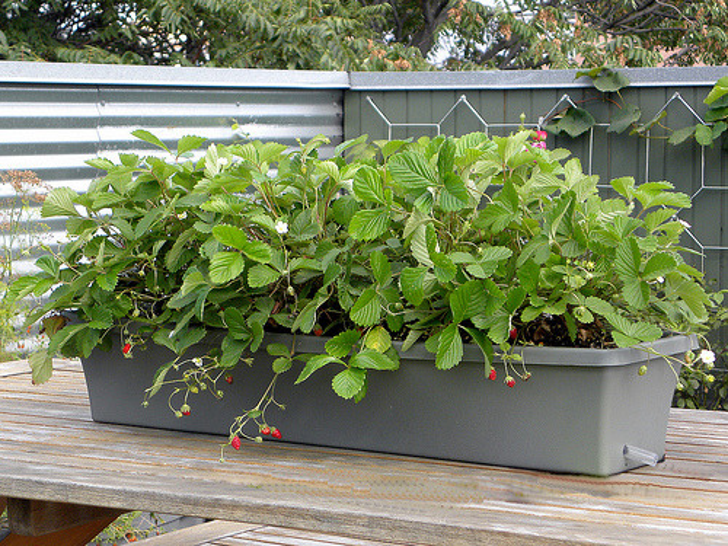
Estimate how far from the lens the gray plastic planter box seen at x=433, y=405 is.
Answer: 169 cm
Estimate how far from the lens pixel x=204, y=293 is.
Answer: 171 cm
Estimate how far from the lens the serrated leaf seen at x=449, y=348 is.
Answer: 160 cm
Estimate how far from the lens pixel x=543, y=273 is.
Answer: 162 cm
Estimate how far from the lens pixel x=578, y=339 is.
Answer: 169 cm
Estimate how far from the lens pixel x=565, y=224 is.
Answer: 163 cm
Between the gray plastic planter box seen at x=433, y=405 and the serrated leaf seen at x=449, y=348, what's the distance?
Answer: 13 cm
Say how far pixel x=578, y=339 is from pixel x=543, y=273.
Answer: 13 cm
